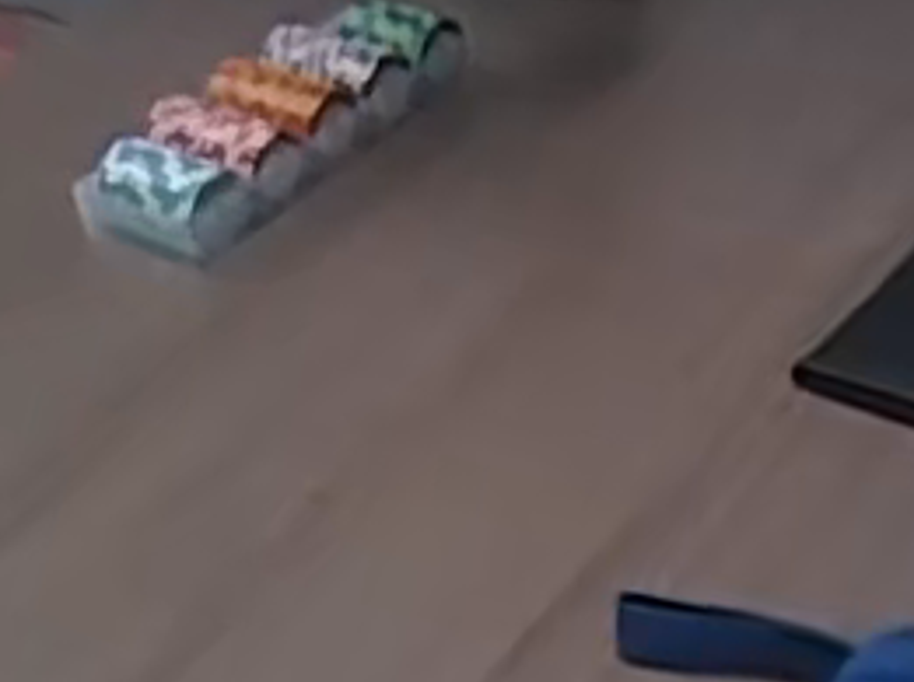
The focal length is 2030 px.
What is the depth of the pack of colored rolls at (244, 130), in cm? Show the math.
Endpoints: (94, 235), (422, 6)
Real span ≈ 18.7 cm
Span in the image = √((422 - 94)² + (235 - 6)²) = 400 px
Depth = focal length · real span / span in the image = 2030 · 18.7 / 400 = 94.9 cm
